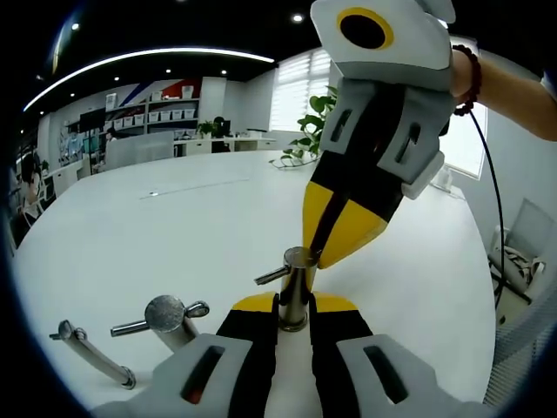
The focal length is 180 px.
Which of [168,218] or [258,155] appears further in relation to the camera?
[258,155]

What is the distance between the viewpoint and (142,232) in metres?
0.198

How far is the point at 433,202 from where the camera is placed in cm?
51.2

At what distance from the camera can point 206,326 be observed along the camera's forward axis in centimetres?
10.7

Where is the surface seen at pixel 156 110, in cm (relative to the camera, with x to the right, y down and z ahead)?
(-331.9, -253.3, 310.9)

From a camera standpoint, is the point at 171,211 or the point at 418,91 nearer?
the point at 418,91

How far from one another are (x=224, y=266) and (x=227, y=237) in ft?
0.178

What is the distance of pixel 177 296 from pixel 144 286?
0.041 m

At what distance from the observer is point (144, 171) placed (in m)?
0.514

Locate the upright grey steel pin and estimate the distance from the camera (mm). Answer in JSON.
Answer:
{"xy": [296, 273], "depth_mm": 98}

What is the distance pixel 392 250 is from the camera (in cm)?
22.5

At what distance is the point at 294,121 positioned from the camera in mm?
3274

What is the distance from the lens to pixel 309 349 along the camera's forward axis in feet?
0.335

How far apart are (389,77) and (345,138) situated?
50mm

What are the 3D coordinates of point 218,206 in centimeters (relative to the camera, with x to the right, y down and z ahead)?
(-12.4, -1.0, 30.1)

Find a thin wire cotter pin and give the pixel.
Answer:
(271, 277)

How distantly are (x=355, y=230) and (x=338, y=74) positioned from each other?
123.26 inches

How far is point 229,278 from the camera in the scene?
0.159 metres

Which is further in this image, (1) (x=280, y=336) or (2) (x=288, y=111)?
(2) (x=288, y=111)
